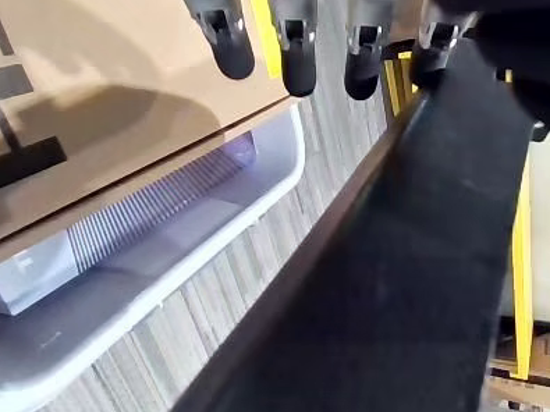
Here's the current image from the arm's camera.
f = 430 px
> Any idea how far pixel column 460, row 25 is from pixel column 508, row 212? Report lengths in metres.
0.061 m
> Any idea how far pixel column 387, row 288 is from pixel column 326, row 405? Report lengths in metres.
0.029 m
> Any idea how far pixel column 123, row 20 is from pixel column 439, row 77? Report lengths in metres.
0.186 m
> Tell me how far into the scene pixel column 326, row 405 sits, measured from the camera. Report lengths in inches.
3.3 in
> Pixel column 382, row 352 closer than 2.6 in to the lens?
no
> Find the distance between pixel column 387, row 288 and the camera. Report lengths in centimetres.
9.8 cm
